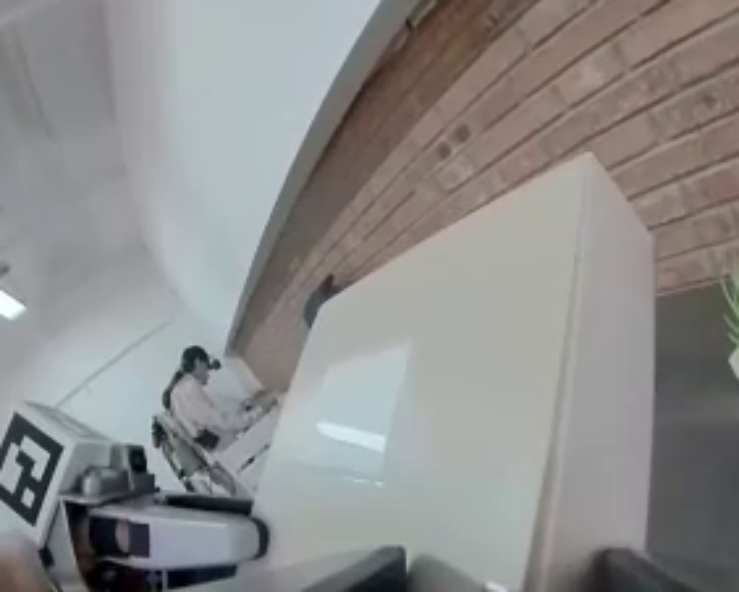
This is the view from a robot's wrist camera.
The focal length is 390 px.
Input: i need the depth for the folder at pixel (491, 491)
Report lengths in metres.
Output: 0.085
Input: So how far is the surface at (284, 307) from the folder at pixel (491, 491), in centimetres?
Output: 227.8
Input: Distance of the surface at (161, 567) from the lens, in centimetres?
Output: 18.0
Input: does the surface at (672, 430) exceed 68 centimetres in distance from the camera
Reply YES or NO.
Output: NO
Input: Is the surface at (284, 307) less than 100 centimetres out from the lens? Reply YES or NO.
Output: NO
